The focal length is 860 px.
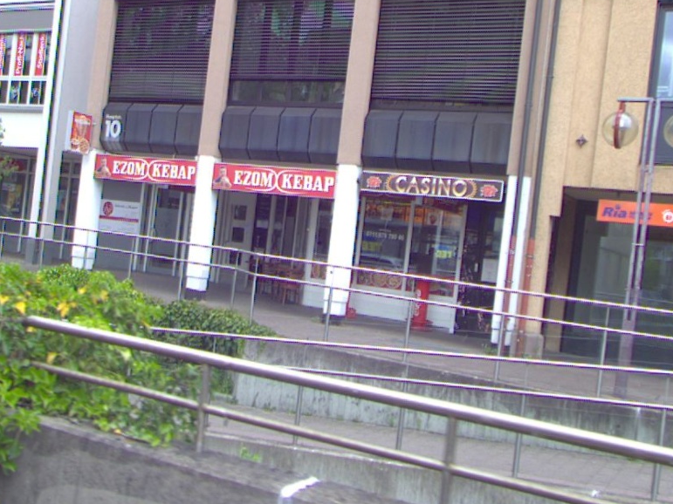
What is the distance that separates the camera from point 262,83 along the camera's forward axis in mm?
17916

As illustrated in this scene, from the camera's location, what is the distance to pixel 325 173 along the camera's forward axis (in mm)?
16824

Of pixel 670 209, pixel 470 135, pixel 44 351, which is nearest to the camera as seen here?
pixel 44 351

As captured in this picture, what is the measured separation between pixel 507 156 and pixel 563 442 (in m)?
5.57

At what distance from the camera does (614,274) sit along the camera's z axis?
1696cm

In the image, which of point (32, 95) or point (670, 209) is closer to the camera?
point (670, 209)

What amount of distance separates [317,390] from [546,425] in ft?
11.1

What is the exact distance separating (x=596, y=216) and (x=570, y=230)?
0.56m

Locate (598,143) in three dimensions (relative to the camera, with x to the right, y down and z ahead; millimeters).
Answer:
(4296, -1732, 14720)

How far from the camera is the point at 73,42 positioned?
2357 cm

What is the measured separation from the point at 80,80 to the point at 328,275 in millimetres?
11423

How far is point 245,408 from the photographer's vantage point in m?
13.5

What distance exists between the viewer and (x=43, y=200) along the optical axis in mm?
23278

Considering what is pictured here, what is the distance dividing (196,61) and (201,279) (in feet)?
18.6

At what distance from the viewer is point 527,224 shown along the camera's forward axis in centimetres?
1512

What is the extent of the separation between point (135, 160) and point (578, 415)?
11.4 m

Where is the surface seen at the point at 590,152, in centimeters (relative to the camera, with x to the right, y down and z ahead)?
(420, -161, 1480)

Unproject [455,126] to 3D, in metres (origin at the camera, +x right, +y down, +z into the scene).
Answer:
(2.11, -2.19, 15.81)

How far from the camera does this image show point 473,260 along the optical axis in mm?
18060

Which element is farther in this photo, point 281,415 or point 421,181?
point 421,181

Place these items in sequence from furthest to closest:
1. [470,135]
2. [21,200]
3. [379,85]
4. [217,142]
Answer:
1. [21,200]
2. [217,142]
3. [379,85]
4. [470,135]

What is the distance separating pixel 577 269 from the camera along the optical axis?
17199 mm
